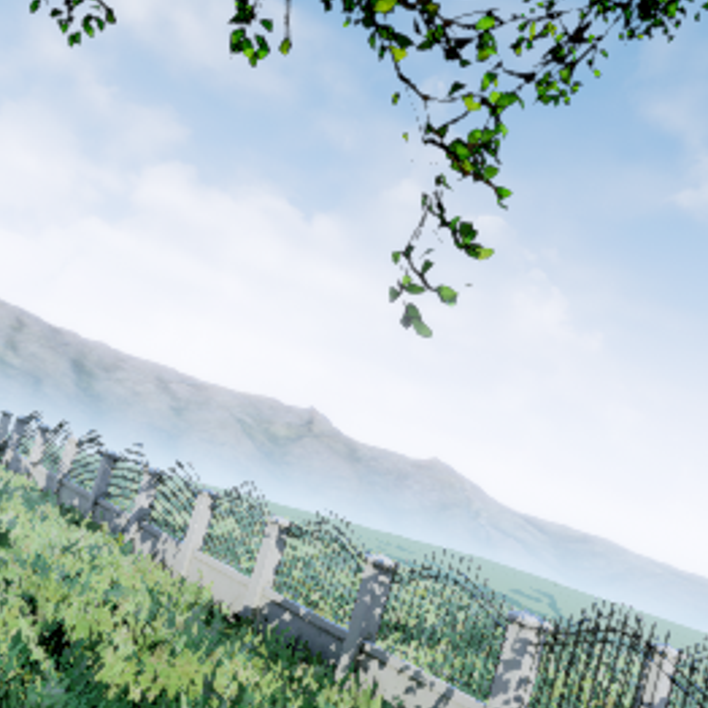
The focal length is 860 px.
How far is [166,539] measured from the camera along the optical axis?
66.4ft

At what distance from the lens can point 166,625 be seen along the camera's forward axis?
13.9 metres

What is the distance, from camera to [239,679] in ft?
35.9

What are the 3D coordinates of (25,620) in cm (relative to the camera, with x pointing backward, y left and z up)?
(-1153, 461, -376)

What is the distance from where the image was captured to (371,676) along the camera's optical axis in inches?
531

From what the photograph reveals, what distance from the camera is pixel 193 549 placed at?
1905 centimetres

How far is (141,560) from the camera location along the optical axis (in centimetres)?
1932

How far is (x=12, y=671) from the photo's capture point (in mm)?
9278

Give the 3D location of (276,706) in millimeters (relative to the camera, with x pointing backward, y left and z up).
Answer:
(-10411, 997, -4416)

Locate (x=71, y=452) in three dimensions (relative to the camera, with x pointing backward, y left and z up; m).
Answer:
(-27.17, 9.24, -3.33)

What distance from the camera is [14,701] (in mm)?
8331

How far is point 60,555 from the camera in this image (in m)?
16.9

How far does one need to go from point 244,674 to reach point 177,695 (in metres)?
1.82
